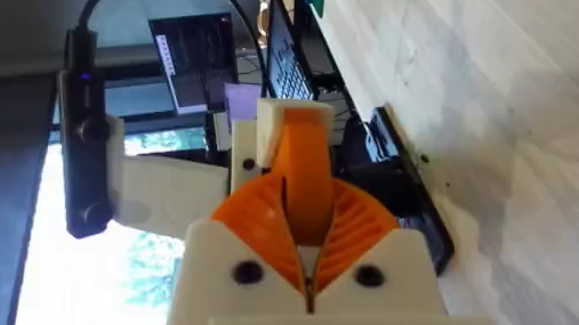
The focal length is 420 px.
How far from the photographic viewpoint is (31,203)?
2347 millimetres

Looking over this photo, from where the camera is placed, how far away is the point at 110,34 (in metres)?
2.603

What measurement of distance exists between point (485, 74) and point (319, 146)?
0.673 feet

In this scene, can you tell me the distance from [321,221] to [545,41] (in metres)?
0.198

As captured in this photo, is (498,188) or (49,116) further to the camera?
(49,116)

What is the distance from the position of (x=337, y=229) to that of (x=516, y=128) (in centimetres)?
20.5

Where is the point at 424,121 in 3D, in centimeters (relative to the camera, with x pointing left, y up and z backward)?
(-13.2, 4.0, -40.5)

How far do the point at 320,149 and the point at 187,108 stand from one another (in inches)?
65.16

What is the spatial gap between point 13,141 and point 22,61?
1.716 feet

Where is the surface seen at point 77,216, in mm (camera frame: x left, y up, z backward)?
(154, -39, -307)

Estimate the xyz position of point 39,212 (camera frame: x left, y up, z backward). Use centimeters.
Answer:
(140.9, -28.4, -238.9)

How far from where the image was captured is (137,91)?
2.749 metres

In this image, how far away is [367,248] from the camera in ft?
0.414

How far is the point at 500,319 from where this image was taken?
1.075 feet

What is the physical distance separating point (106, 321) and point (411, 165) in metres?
2.275

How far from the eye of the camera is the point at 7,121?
258.7 cm

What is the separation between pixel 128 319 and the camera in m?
2.261

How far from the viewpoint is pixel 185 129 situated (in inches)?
111.51

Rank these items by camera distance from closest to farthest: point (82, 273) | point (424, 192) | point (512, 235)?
point (512, 235) → point (424, 192) → point (82, 273)

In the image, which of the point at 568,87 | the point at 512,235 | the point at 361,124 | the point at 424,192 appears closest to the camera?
the point at 568,87

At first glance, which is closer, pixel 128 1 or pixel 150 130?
pixel 128 1

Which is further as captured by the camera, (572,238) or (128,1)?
(128,1)

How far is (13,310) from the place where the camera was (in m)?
2.073
